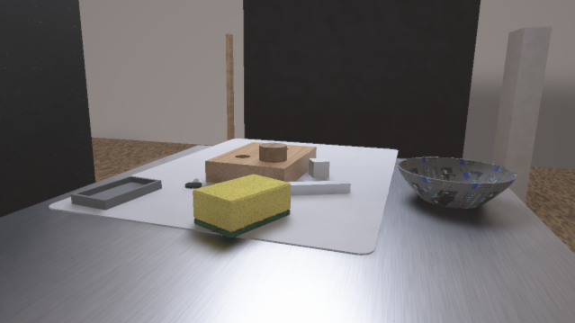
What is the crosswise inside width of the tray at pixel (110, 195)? around 4.7 centimeters
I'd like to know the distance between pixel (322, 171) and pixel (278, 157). around 8.2 centimeters
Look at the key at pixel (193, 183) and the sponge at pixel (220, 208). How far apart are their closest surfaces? around 10.2 centimeters
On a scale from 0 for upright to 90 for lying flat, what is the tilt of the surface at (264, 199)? around 0°
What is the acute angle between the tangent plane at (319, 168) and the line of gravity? around 0°
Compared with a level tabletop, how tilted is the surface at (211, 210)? around 90°
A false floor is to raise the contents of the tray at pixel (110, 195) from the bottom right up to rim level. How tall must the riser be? around 0.8 centimeters
